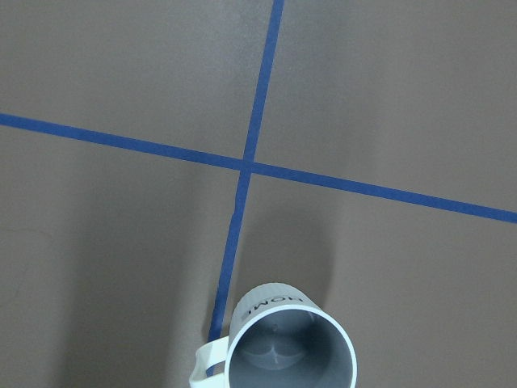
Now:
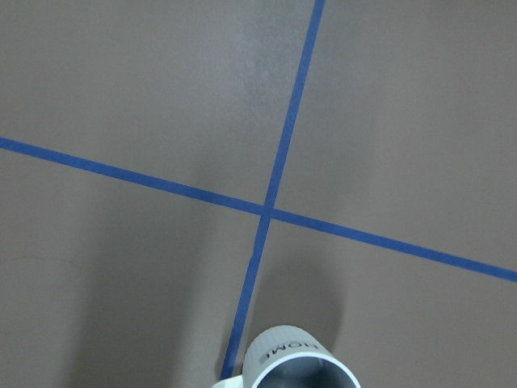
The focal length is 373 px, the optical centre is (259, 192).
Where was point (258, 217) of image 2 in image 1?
[238, 172]
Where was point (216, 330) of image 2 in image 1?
[201, 291]
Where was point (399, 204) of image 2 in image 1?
[388, 149]
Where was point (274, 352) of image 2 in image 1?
[256, 307]
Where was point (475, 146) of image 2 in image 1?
[469, 82]
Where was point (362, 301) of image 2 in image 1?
[352, 254]
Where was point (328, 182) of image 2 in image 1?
[310, 130]
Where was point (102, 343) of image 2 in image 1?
[83, 312]
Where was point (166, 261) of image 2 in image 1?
[143, 224]
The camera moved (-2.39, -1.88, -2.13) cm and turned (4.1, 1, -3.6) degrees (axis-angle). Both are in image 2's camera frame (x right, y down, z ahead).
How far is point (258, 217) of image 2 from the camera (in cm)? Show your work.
Match in image 1: (238, 172)
Lens distortion: small
Corrected for the turn = (238, 172) rotated by (-4.1, -1, 3.6) degrees = (232, 197)
Disparity in x = 232 - 258 = -26 px
Pixels from centre = 232 - 259 = -27 px
Depth = (focal length * move right - pixels from centre * move ahead) / disparity = (373 * (-2.39) - (-27) * (-2.13)) / (-26) = (-891.47 - 57.51) / (-26) = -948.98 / (-26) = 36.5 cm
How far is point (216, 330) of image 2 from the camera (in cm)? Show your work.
Match in image 1: (201, 291)
Lens distortion: small
Corrected for the turn = (201, 291) rotated by (-4.1, -1, 3.6) degrees = (186, 316)
Disparity in x = 186 - 216 = -30 px
Pixels from centre = 186 - 259 = -73 px
Depth = (focal length * move right - pixels from centre * move ahead) / disparity = (373 * (-2.39) - (-73) * (-2.13)) / (-30) = (-891.47 - 155.49) / (-30) = -1046.96 / (-30) = 34.9 cm
